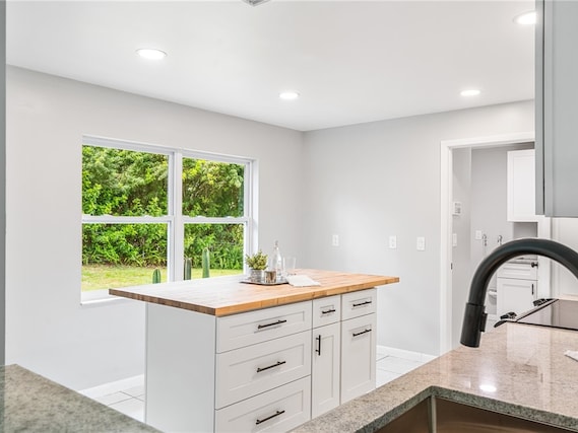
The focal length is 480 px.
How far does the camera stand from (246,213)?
191 inches

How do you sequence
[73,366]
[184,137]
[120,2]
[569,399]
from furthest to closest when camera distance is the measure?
[184,137] → [73,366] → [120,2] → [569,399]

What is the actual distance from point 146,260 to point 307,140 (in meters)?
2.25

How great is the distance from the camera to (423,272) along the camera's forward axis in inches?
172

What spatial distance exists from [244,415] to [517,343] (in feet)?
4.41

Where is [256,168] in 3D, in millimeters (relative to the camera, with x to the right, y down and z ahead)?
(-324, -478, 4828)

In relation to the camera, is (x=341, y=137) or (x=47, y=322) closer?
(x=47, y=322)

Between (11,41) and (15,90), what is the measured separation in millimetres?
532

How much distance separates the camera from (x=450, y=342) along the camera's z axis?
13.9ft

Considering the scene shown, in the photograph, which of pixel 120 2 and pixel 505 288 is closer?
pixel 120 2

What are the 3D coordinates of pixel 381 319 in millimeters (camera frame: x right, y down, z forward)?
(898, 1006, 4644)

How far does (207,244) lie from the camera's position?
4441 mm

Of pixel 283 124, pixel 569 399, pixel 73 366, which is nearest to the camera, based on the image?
pixel 569 399

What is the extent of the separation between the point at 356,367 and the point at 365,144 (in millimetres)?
2412

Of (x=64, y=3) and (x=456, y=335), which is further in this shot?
(x=456, y=335)

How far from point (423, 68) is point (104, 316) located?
283 centimetres

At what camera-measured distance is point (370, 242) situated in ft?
15.6

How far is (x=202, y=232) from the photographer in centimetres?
440

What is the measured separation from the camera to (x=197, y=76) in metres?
3.25

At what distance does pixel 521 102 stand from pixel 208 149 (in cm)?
266

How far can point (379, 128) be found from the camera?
468 centimetres

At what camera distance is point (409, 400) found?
1.18 metres

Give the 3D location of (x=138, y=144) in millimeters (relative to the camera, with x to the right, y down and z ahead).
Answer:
(-1195, -574, 3860)
